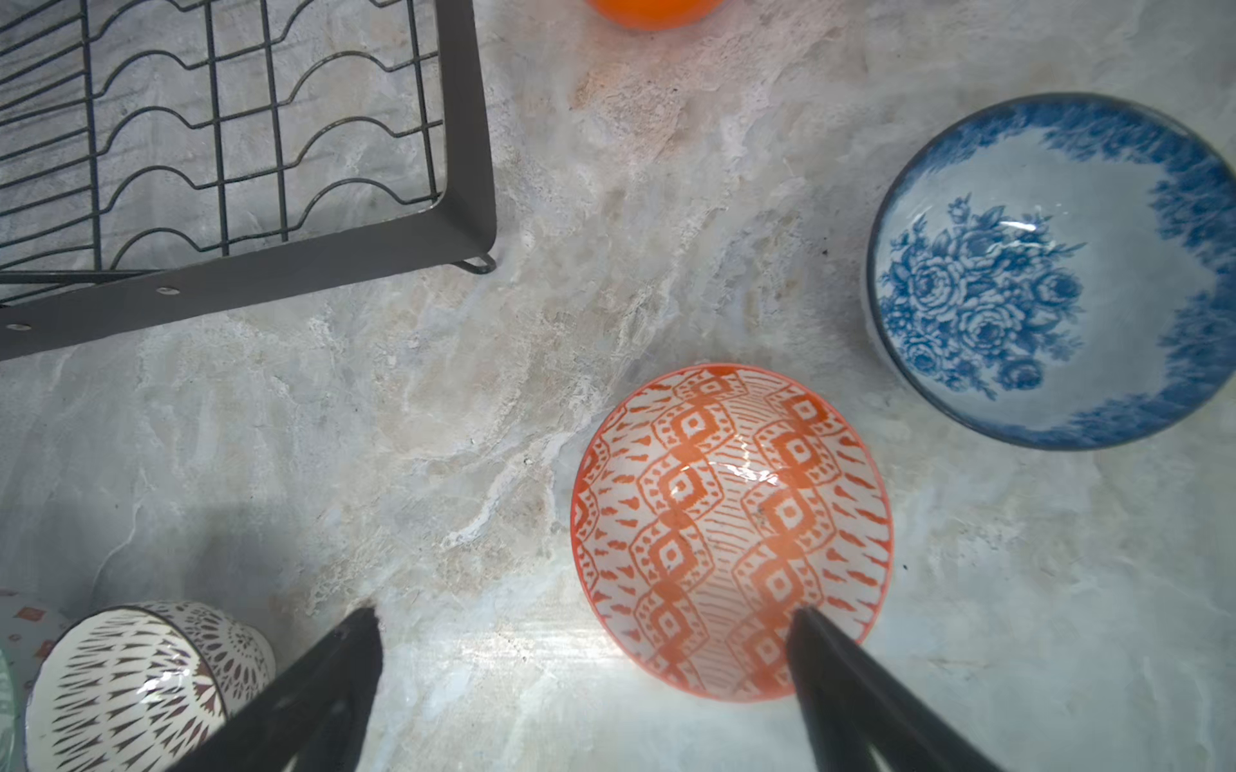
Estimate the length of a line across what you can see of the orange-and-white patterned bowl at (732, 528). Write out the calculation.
Actual span ≈ 11.7 cm
Opposite edges: (604, 627), (855, 433)
Apparent span = √((855 − 604)² + (627 − 433)²) = 317 px
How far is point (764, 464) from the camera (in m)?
0.20
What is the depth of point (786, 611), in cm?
18.1
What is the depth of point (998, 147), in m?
0.17
